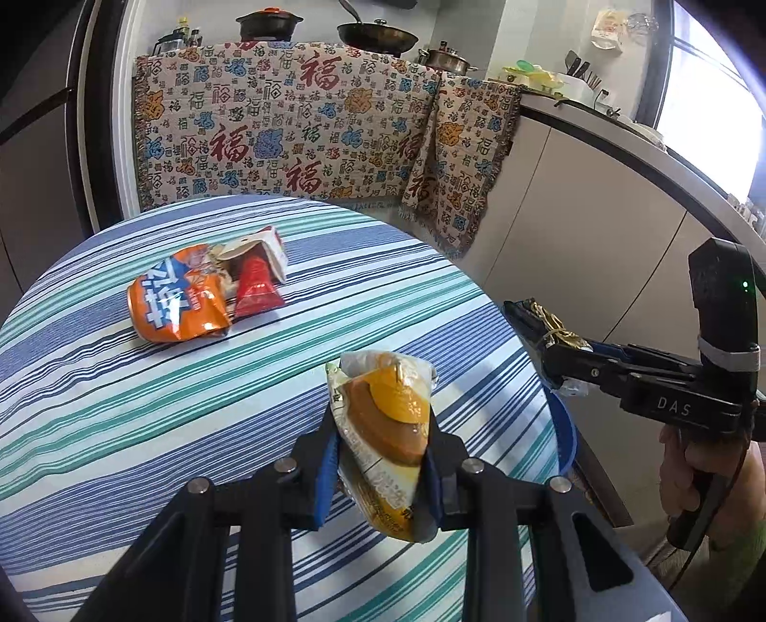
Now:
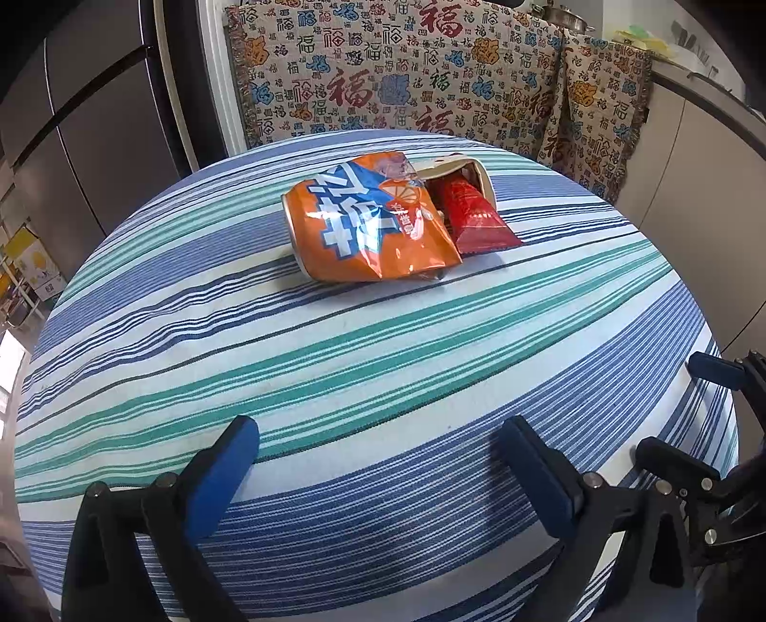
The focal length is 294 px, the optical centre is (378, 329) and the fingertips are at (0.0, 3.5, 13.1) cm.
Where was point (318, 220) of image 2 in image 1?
[144, 306]
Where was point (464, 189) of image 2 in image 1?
[253, 264]
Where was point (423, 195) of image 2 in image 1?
[211, 279]
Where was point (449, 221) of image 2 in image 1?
[236, 292]
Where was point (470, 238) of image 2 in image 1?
[247, 304]
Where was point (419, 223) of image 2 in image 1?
[203, 301]
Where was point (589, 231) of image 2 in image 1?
[379, 276]
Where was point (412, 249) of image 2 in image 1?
[199, 320]
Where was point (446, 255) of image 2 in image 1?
[220, 321]
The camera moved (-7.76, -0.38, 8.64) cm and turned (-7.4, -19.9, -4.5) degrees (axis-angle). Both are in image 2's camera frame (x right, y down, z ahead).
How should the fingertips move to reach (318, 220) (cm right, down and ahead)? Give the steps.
Same point in image 1: (144, 306)
Lens distortion: too large to triangulate
Depth ≈ 12.5 cm
Right of the camera ≈ -2.7 cm
Down from the camera ≈ -5.0 cm
From the fingertips = (right, down, depth) - fingertips = (-2.7, -5.0, 12.5) - (0.0, 3.5, 13.1) = (-2.7, -8.5, -0.6) cm
Between the fingers? no
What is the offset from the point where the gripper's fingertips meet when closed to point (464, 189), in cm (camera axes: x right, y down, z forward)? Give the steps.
Same point in image 1: (253, 264)
Lens distortion: too large to triangulate
Depth ≈ 17.6 cm
Right of the camera ≈ 5.9 cm
Down from the camera ≈ -9.5 cm
From the fingertips = (right, down, depth) - fingertips = (5.9, -9.5, 17.6) - (0.0, 3.5, 13.1) = (5.9, -13.0, 4.5) cm
Between the fingers? no
